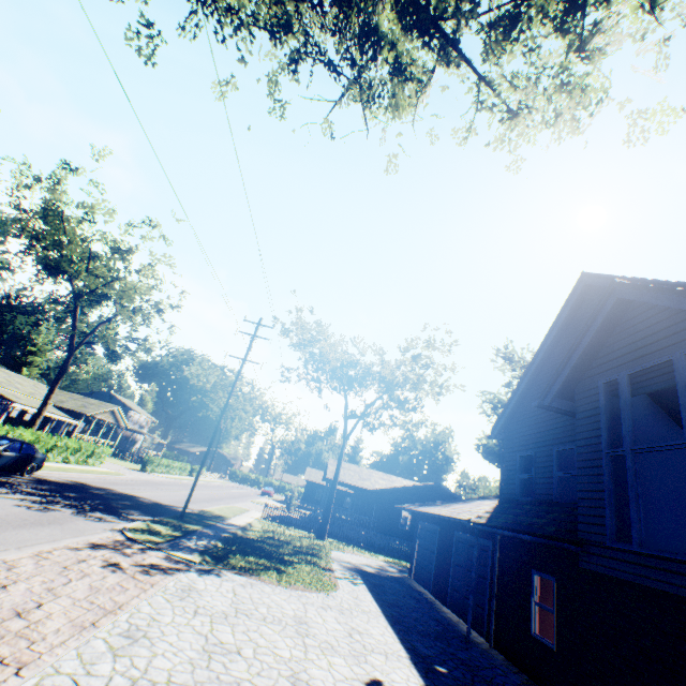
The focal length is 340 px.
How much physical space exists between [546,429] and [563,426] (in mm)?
831

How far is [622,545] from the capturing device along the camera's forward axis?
21.3ft

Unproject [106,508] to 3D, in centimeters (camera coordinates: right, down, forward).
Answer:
(-1066, 747, 1548)

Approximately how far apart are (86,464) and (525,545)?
35.8 meters

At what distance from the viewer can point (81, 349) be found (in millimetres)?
75500

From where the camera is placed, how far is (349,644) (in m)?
8.18

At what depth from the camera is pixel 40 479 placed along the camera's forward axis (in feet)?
58.7

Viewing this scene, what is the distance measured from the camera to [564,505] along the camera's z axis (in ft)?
31.2

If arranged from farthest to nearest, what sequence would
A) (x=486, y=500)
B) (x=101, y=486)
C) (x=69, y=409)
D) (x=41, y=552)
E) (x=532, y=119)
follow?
(x=69, y=409) → (x=101, y=486) → (x=486, y=500) → (x=532, y=119) → (x=41, y=552)

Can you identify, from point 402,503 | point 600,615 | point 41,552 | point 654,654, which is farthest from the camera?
point 402,503

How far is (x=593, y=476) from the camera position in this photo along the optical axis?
297 inches

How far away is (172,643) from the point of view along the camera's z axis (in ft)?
20.0

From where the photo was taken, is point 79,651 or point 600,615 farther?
point 600,615

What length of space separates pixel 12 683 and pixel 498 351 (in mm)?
47553

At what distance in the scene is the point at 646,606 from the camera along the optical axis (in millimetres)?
6832

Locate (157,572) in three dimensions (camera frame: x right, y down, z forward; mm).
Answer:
(-5015, 6200, 9250)

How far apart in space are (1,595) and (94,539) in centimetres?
519

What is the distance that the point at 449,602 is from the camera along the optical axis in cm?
1466

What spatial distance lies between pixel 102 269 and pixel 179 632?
33.8m

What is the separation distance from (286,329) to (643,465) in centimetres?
2392

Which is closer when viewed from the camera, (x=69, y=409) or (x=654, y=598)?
(x=654, y=598)

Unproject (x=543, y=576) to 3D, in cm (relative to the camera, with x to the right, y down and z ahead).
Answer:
(569, 661, 972)

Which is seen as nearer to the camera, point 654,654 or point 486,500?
point 654,654
